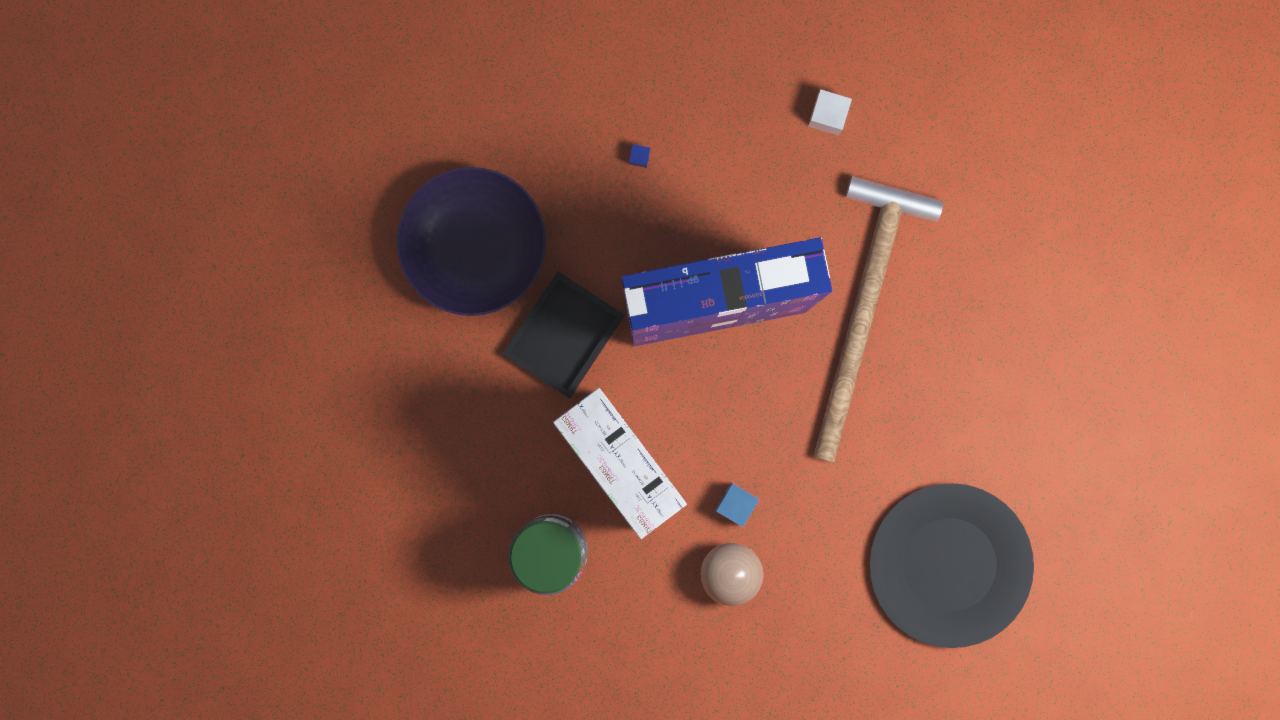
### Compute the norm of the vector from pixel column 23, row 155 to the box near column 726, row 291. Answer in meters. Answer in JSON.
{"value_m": 0.88}

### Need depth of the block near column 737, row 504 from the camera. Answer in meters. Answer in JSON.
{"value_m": 2.00}

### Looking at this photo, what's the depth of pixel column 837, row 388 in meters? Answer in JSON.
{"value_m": 2.02}

